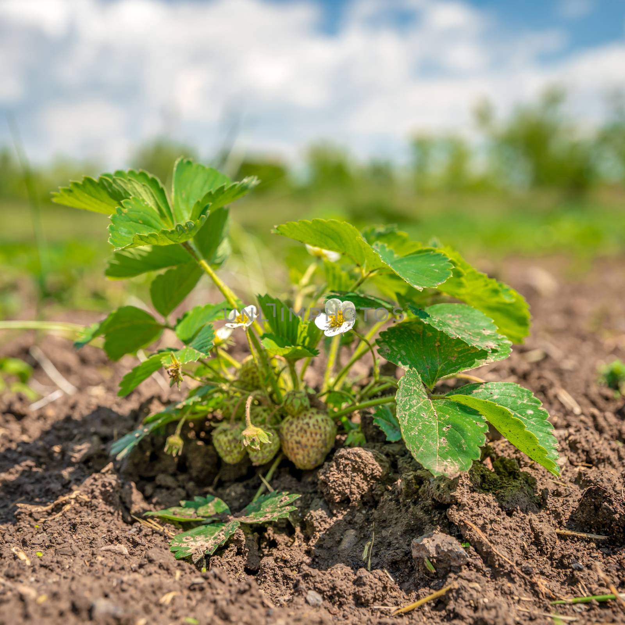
please estimate depth for the unripe green strawberry seen at (x=308, y=438)
No need to be exact.
Answer:
roughly 37 centimeters
How far is the hairy stem seen at (x=265, y=365) away from the strawberry plant seen at (x=308, y=324)? No need to be exact.
Answer:
roughly 3 centimeters
is the hairy stem seen at (x=265, y=365) more distant from the lens than the sunlit leaf seen at (x=514, y=418)
(Y/N)
Answer:
Y
